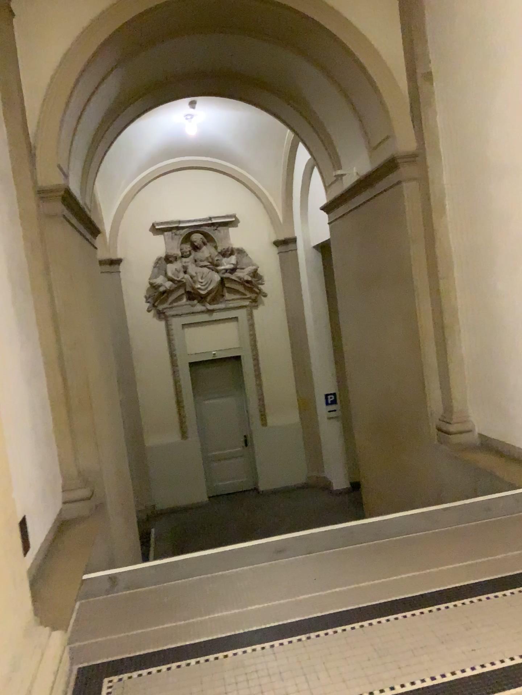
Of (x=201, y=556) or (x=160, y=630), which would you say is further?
(x=201, y=556)

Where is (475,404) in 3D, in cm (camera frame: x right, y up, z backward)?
(186, -56, -498)

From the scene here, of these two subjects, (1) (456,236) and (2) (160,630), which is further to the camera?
(1) (456,236)

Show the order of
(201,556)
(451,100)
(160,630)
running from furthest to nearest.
(451,100) → (201,556) → (160,630)

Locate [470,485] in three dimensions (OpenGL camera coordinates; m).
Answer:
(1.73, -1.20, -4.75)

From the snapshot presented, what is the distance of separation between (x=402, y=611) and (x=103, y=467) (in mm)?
2995

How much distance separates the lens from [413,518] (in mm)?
3539

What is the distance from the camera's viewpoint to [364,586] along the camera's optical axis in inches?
111

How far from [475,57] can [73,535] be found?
14.7 feet

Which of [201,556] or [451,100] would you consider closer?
[201,556]

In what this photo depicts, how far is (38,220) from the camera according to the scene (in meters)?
4.43

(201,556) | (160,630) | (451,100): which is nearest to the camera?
(160,630)

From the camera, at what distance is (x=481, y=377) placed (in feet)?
15.9

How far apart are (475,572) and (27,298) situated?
3.25m

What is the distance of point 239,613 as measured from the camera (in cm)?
270

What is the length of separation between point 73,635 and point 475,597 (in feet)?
6.15

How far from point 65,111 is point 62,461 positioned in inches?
111

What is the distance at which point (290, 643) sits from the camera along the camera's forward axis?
2428 millimetres

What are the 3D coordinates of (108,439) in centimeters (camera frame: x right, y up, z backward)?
(-130, -86, -498)

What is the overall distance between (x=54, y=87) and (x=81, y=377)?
2.34 metres

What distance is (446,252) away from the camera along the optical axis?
4.89 meters

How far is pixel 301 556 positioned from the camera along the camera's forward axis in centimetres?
325

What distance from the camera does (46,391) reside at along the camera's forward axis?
4.31 meters
